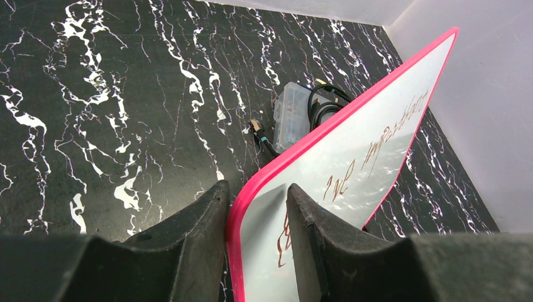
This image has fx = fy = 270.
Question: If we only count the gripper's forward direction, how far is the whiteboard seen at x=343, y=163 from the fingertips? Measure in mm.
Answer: 48 mm

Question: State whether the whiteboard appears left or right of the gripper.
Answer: Right

